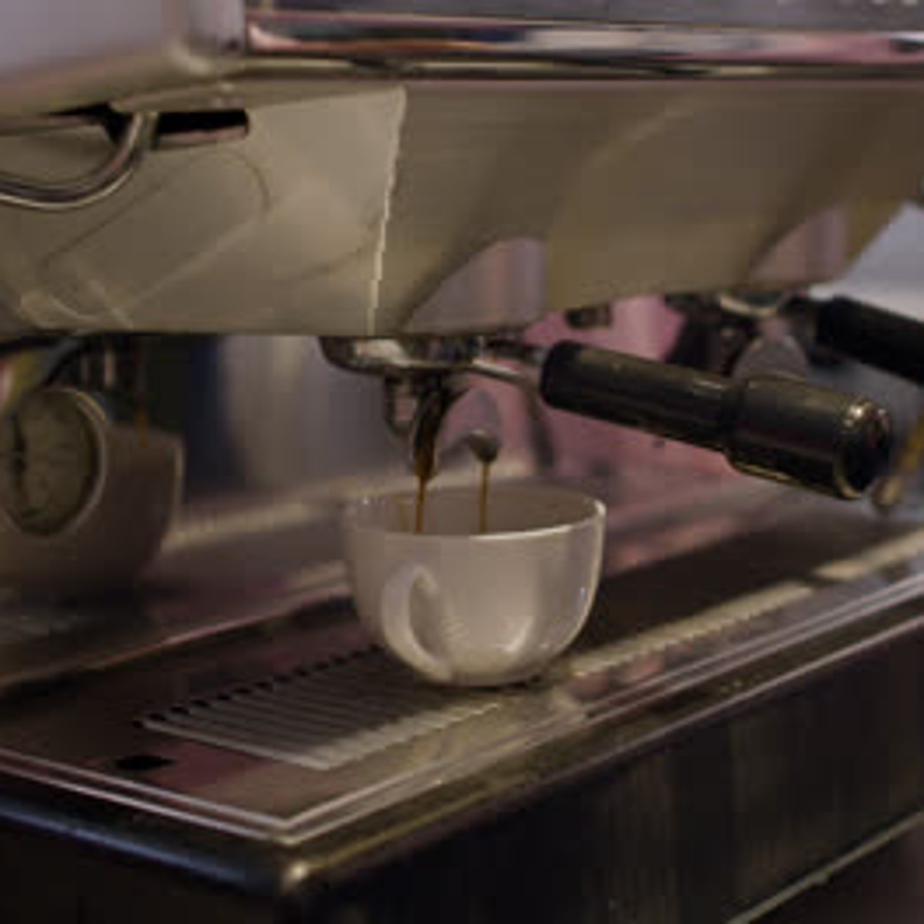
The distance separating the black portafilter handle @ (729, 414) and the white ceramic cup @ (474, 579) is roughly 11.7 centimetres.
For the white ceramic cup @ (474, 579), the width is 9.1 centimetres.
